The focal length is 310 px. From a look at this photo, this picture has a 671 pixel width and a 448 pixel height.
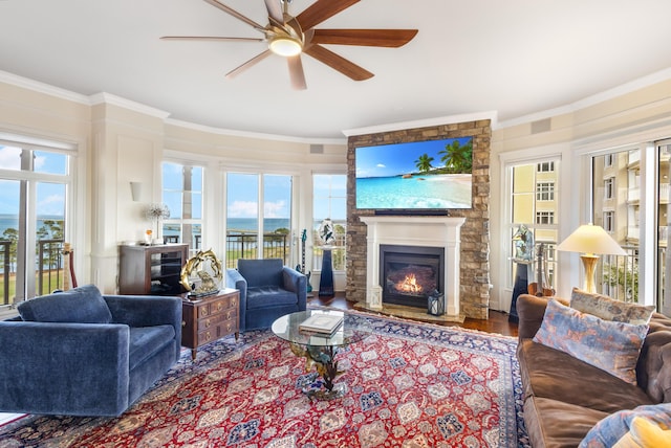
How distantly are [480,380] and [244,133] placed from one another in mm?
4578

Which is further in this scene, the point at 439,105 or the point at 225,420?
the point at 439,105

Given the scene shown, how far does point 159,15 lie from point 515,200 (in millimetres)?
4576

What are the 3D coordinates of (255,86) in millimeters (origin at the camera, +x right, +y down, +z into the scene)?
(-851, -1463, 3297)

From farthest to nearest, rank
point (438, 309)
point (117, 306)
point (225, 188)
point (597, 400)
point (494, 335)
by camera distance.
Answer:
point (225, 188) → point (438, 309) → point (494, 335) → point (117, 306) → point (597, 400)

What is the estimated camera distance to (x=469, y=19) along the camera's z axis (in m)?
2.12

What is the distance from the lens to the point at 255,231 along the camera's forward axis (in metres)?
5.26

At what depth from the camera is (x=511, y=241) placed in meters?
4.48

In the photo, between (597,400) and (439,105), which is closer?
(597,400)

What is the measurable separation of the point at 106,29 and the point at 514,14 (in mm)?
2903

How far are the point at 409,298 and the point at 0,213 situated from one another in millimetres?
4934

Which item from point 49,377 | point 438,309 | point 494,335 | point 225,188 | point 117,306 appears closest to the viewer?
point 49,377

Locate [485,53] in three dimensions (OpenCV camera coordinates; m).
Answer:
(1.25, -1.41, 2.57)

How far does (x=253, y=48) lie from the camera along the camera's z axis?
8.41 ft

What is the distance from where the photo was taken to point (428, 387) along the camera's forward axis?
8.01 ft

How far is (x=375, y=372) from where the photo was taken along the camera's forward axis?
2.68 meters

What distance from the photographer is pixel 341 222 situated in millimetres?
5570

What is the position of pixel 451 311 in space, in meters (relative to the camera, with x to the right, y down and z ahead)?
(1.57, 1.18, 4.20)

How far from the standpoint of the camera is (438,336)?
347cm

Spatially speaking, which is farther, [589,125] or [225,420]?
[589,125]

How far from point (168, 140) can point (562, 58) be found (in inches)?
184

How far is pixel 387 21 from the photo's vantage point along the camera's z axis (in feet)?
7.15

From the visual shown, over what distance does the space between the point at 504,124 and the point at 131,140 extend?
493 centimetres
